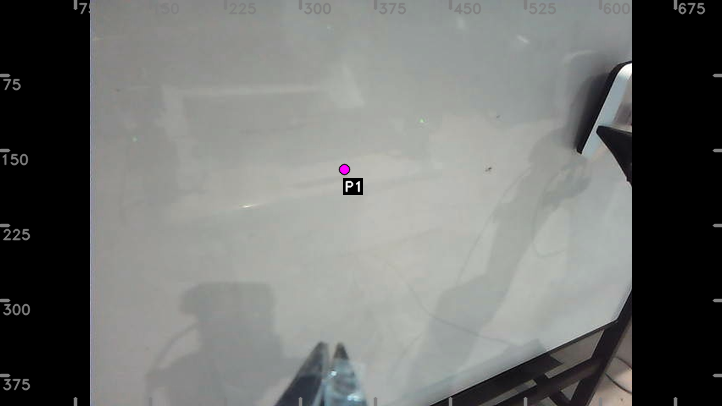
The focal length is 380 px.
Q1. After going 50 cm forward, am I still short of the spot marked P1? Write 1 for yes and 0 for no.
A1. 0

